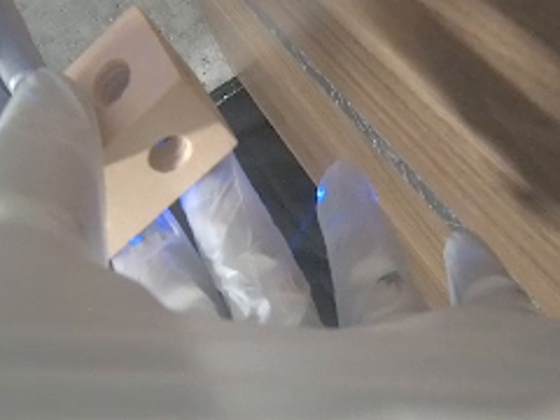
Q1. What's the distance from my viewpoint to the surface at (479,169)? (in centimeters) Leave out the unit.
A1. 22.8

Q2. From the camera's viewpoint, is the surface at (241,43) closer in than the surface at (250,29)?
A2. no

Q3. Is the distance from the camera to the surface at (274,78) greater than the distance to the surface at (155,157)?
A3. yes

